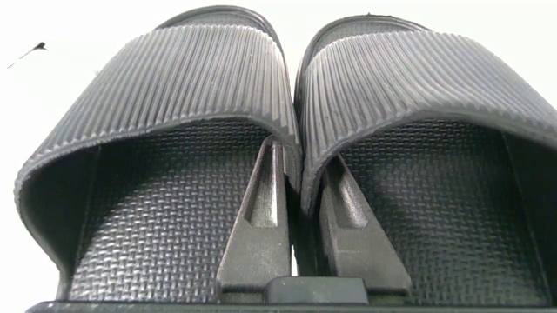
- Find the distance between point 61,191 and the camera. Report lengths in centimeters.
- 9.1 cm.
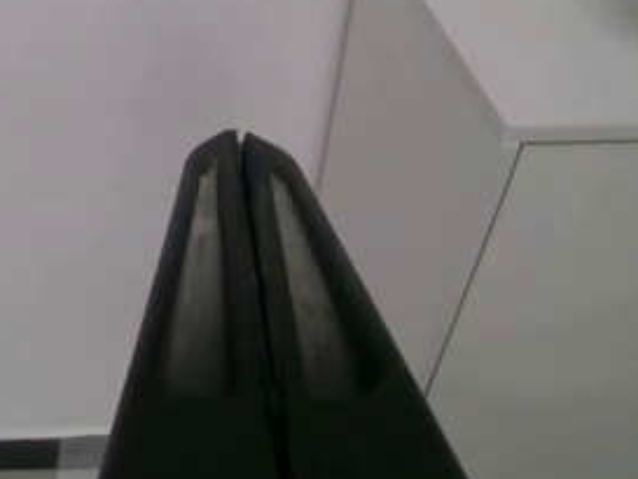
- Find the distance between point 82,323 and the camera. Report lengths in centimeters.
- 92.0 cm.
